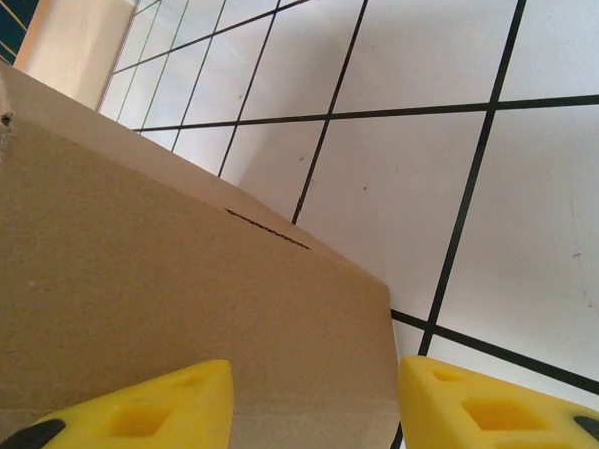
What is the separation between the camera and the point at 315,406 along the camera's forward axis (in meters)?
0.119

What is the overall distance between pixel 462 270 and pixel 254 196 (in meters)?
0.154

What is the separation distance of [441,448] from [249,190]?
23.1 centimetres

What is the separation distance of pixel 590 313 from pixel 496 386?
3.21 inches

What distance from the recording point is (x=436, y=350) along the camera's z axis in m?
0.159

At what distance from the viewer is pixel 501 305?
5.78 inches

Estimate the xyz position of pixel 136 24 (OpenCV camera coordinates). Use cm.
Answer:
(-24.9, -30.6, 61.0)

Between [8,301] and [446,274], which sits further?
[446,274]

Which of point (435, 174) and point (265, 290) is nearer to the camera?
point (265, 290)

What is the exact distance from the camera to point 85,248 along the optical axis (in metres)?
0.080

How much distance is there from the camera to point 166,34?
1.632ft

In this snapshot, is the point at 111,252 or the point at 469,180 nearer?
the point at 111,252

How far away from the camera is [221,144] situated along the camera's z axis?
326 mm

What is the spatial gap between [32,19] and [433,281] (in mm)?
746

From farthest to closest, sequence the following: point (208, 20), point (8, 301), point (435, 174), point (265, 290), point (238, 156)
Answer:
point (208, 20), point (238, 156), point (435, 174), point (265, 290), point (8, 301)

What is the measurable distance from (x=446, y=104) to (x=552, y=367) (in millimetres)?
122

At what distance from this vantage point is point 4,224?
0.071m

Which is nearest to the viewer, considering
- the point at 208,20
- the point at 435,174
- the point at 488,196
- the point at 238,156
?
the point at 488,196

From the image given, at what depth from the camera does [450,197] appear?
0.174 meters

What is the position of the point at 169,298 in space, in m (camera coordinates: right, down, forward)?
(-0.030, 0.017, 0.091)

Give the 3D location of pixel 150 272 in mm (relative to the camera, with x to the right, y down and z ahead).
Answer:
(-33, 11, 89)

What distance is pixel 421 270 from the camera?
17.3cm

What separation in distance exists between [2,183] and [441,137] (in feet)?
0.554
